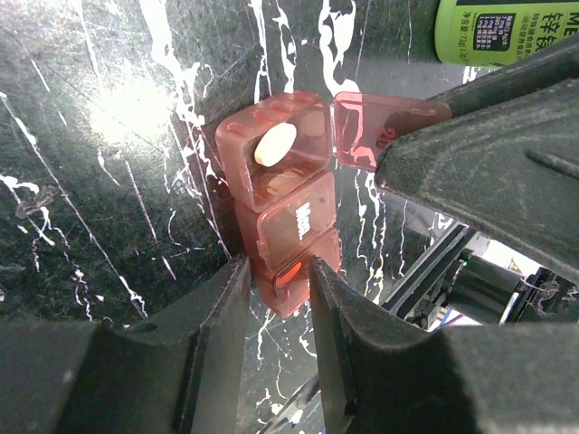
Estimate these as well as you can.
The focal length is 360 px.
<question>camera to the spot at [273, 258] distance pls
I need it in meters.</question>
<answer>0.131 m from the camera.</answer>
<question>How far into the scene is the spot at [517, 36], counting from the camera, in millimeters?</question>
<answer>165 mm or so.</answer>
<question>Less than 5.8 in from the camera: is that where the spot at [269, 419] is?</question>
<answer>no</answer>
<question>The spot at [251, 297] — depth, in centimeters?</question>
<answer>Its depth is about 16.6 cm.</answer>
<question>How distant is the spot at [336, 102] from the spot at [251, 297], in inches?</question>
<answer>It's about 3.7 in.</answer>
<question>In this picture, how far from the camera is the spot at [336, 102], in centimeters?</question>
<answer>I'd estimate 11.9 cm.</answer>
